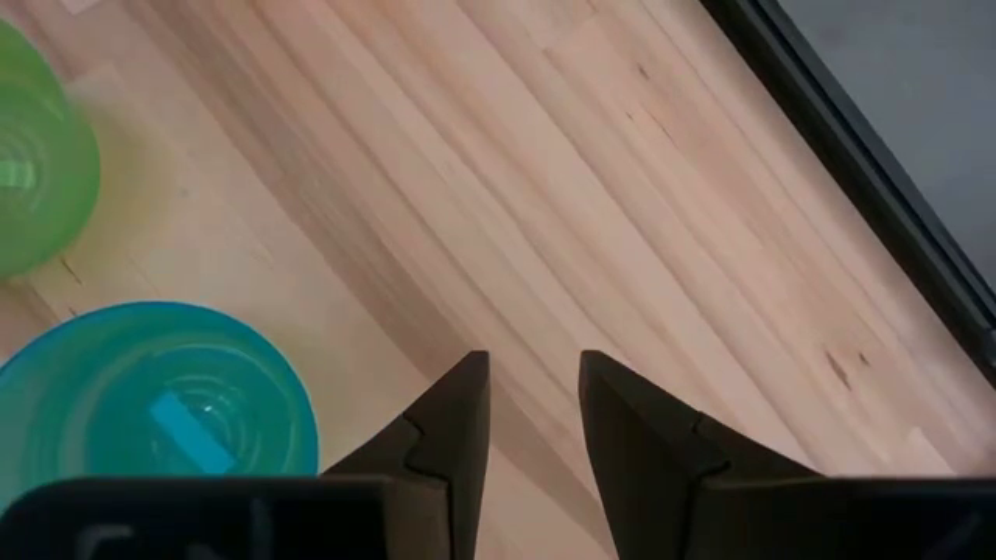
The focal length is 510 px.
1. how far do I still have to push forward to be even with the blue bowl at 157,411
approx. 3.7 in
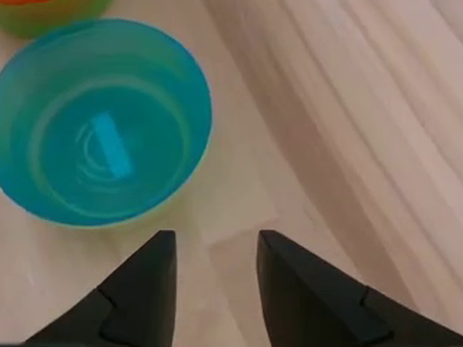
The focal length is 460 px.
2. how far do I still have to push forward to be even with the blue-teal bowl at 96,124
approx. 6.9 in
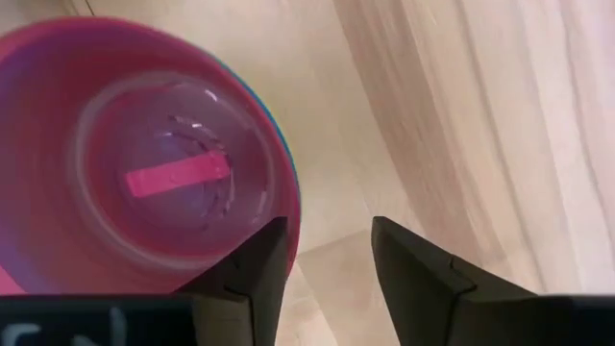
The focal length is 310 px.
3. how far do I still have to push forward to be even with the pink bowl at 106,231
approx. 1.2 in
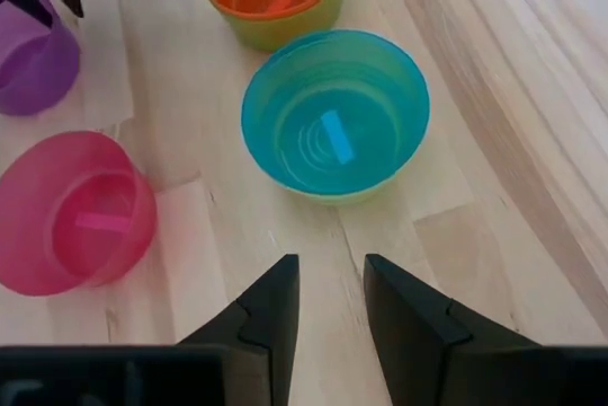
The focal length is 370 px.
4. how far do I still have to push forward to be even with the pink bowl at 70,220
approx. 6.7 in
